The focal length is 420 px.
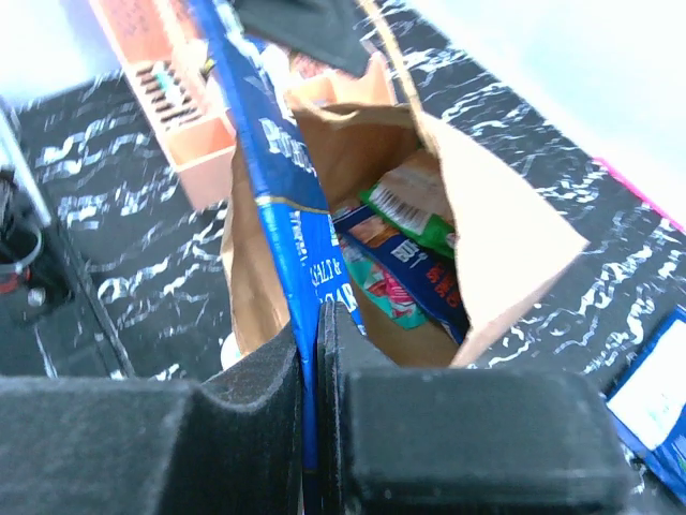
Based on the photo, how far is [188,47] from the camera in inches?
26.93

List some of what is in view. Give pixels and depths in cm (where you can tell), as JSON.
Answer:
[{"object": "blue packet", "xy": [273, 182]}, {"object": "open bag", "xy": [504, 247], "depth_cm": 28.8}]

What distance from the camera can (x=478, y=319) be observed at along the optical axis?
25.1cm

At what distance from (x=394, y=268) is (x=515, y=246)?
6.16 inches

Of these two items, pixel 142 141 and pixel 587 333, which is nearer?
pixel 587 333

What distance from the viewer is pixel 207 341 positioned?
0.49 metres

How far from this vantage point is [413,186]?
473 mm

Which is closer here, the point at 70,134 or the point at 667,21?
the point at 667,21

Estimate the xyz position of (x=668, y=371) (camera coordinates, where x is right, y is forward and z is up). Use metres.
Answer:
(0.365, 0.469, -0.124)

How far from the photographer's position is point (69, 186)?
0.59m

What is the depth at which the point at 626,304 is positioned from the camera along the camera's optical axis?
1.744 ft

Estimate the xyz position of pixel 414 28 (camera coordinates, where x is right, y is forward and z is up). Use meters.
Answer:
(0.131, 0.777, 0.432)

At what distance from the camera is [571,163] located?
0.64 meters

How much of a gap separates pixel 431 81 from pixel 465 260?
22.05 inches

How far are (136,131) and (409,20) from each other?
0.53 meters

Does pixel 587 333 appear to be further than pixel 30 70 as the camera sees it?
No

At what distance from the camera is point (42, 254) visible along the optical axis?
0.53m

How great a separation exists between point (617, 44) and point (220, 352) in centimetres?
65.4
